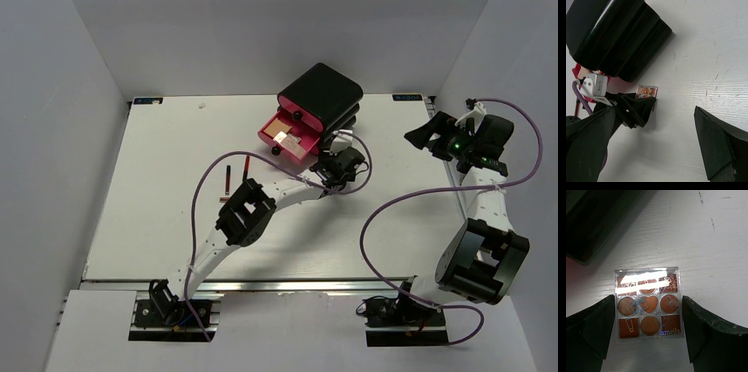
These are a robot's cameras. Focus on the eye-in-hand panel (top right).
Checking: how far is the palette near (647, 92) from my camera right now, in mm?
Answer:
Approximately 427 mm.
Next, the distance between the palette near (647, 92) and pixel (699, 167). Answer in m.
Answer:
Looks like 0.230 m.
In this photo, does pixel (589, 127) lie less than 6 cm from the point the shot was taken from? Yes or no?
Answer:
No
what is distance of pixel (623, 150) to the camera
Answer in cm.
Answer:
That's 43.7 cm.
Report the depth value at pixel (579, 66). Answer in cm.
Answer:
Its depth is about 49.4 cm.
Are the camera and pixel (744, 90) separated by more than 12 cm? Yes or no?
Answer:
Yes
